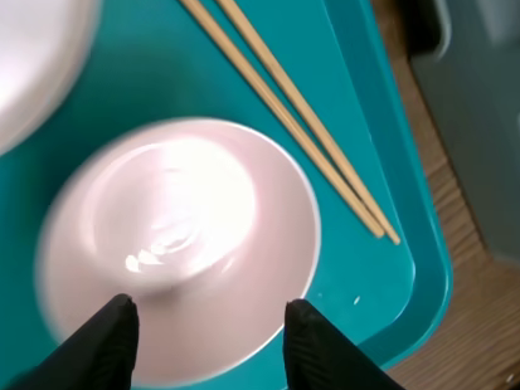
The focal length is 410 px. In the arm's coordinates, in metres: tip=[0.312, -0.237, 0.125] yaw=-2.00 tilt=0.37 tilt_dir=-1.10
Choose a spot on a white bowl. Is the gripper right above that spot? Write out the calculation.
White bowl: at (181, 228)
Going straight down, the gripper lands at: (155, 197)
Error right in the image ≈ 0.014 m
Error up in the image ≈ -0.019 m
Image right, in the arm's axes = (cos(yaw), sin(yaw)) = (cos(-2.00), sin(-2.00)) = (-0.416, -0.909)
Image up, in the arm's axes = (-sin(yaw), cos(yaw)) = (0.909, -0.416)
Move = error right * image right + error up * image up = 0.014 * (-0.416, -0.909) + (-0.019) * (0.909, -0.416) = (-0.023, -0.005) m
Goal = tip + move = (0.312, -0.237) + (-0.023, -0.005) = (0.289, -0.242) m
Length of the move = sqrt((-0.023)^2 + (-0.005)^2) = 0.024 m
Lined up (within 0.02 m)? 0.024 >= 0.02, so no
